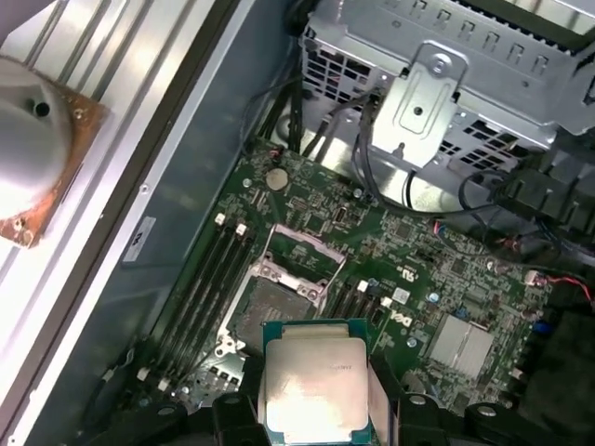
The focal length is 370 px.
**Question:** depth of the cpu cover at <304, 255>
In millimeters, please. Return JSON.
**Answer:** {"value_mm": 331}

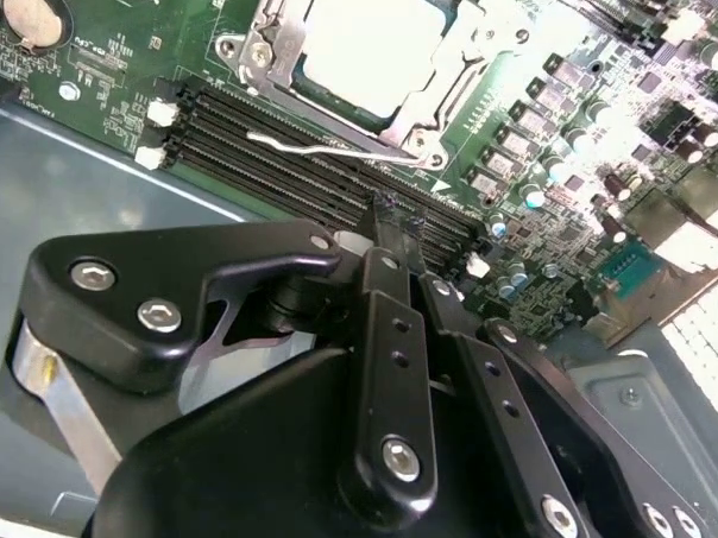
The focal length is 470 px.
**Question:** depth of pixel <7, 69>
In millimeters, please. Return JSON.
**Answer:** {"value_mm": 182}

